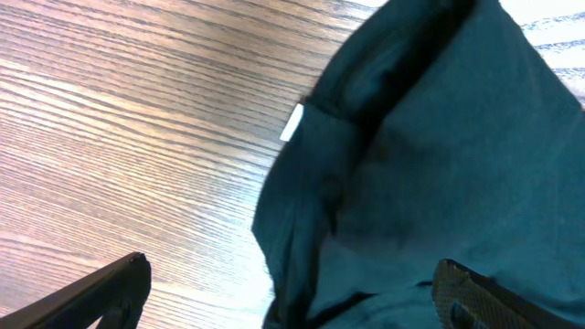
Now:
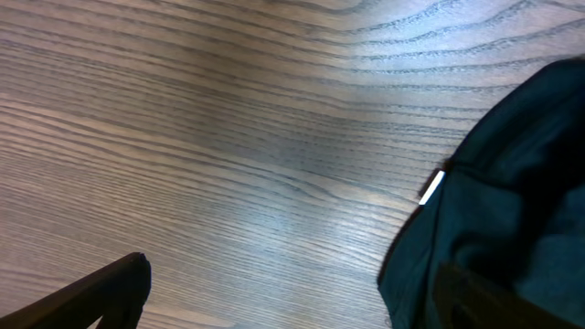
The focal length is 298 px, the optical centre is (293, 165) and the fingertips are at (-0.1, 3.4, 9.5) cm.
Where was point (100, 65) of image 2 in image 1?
[119, 38]
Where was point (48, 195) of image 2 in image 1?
[66, 170]
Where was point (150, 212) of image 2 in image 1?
[165, 191]
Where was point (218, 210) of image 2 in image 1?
[234, 192]
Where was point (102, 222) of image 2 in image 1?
[118, 199]
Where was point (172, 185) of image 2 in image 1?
[187, 165]
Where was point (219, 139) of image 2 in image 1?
[237, 118]
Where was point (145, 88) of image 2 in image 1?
[165, 63]
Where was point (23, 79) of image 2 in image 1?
[42, 51]
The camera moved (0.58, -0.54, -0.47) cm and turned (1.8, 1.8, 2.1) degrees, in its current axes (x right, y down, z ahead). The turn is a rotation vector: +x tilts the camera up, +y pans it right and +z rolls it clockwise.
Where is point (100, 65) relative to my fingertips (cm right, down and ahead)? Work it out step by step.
Match in image 1: (119, 38)
Lens distortion: small
With the camera's turn undone = (119, 38) rotated by (-1.8, -1.8, -2.1) degrees = (104, 53)
Shift in y = 53 − 65 = -12 px
Pixels from centre = 53 − 165 = -112 px
Depth = (focal length × move down − pixels from centre × move ahead) / shift = (298 × (-0.54) − (-112) × (-0.47)) / (-12) = (-160.92 − 52.64) / (-12) = -213.56 / (-12) = 17.8 cm
Right of the camera ≈ -11.7 cm
Down from the camera ≈ -6.1 cm
From the fingertips = (right, down, depth) − fingertips = (-11.7, -6.1, 17.8) − (-0.1, 3.4, 9.5) = (-11.6, -9.5, 8.3) cm
Is that point where the fingertips would close? no
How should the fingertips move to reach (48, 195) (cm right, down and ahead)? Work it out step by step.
Match in image 1: (66, 170)
Lens distortion: small
With the camera's turn undone = (66, 170) rotated by (-1.8, -1.8, -2.1) degrees = (51, 188)
Shift in y = 188 − 195 = -7 px, too small to triangulate
Depth ≈ 23.3 cm
Right of the camera ≈ -19.4 cm
Down from the camera ≈ 2.4 cm
From the fingertips = (right, down, depth) − fingertips = (-19.4, 2.4, 23.3) − (-0.1, 3.4, 9.5) = (-19.3, -1.0, 13.8) cm
Is that point where the fingertips would close? no
